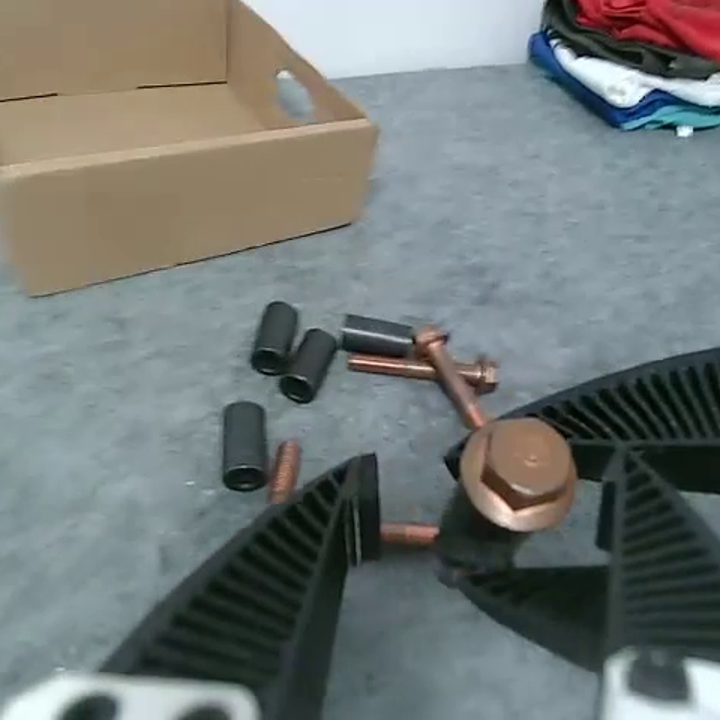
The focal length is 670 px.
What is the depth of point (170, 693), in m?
0.071
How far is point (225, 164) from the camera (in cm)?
32.3
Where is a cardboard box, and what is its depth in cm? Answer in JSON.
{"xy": [101, 168], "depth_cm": 28.5}
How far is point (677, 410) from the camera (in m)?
0.137
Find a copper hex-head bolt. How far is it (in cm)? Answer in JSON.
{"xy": [518, 468], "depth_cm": 11.6}
